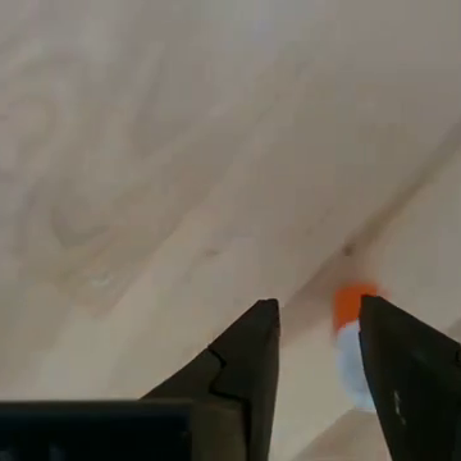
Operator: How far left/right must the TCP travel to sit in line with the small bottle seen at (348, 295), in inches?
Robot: right by 0.6 in
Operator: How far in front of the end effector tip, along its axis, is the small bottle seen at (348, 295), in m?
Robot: approximately 0.035 m
